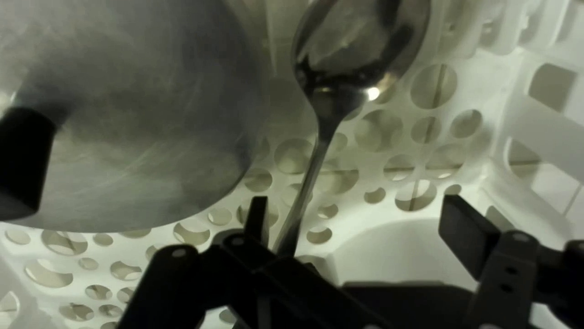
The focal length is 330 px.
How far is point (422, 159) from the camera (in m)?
0.191
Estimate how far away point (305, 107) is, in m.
0.170
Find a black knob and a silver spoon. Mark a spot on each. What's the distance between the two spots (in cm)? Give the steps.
Black knob: pixel (21, 165), depth ≈ 9.8 cm
Silver spoon: pixel (319, 151), depth ≈ 17.7 cm
Offset in the image plane ≈ 9.4 cm
Depth offset = 17.7 - 9.8 = 7.9 cm
Distance = √(offset in the image plane² + depth offset²) = √(9.4² + 7.9²) = 12.3 cm
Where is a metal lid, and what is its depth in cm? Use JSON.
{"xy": [137, 137], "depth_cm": 12.1}
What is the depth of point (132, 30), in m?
0.097
